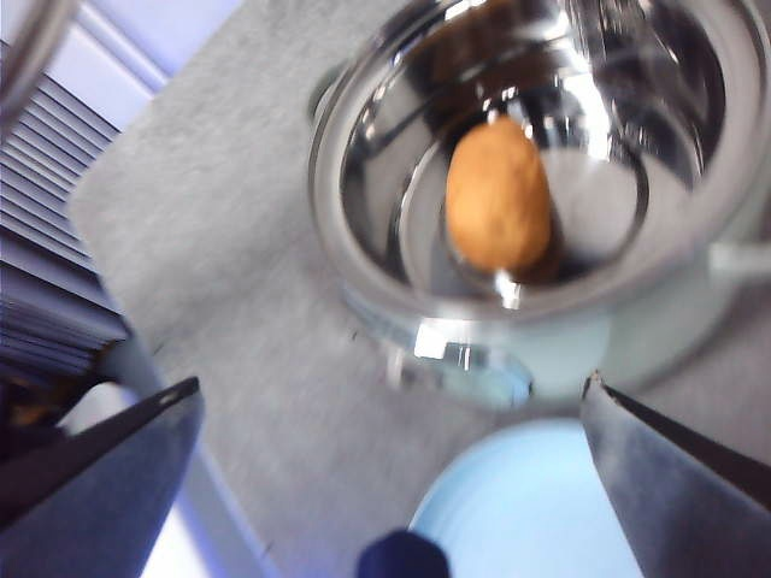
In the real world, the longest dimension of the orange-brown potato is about 8.8 cm.
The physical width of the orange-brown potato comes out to 5.7 cm.
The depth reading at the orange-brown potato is 30.2 cm.
